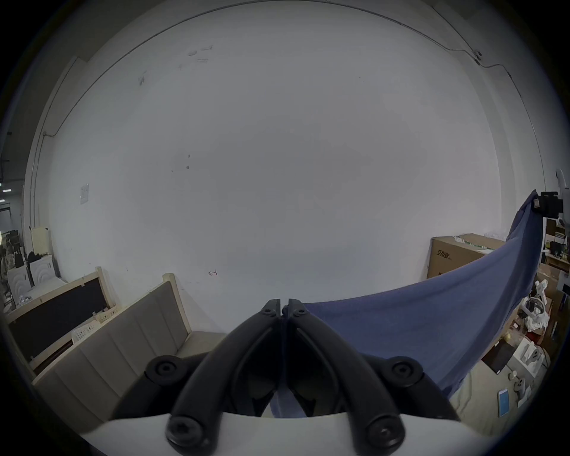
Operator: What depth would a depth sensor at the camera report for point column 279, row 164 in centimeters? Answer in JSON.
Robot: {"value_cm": 73.0}
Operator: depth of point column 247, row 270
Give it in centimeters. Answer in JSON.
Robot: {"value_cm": 79.5}
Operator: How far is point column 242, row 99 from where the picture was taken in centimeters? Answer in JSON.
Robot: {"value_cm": 68.2}
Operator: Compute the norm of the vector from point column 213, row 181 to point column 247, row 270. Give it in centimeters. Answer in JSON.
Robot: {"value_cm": 45.9}
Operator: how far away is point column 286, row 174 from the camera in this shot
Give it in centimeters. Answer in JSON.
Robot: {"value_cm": 73.6}
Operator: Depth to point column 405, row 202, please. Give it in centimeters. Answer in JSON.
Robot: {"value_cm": 74.7}
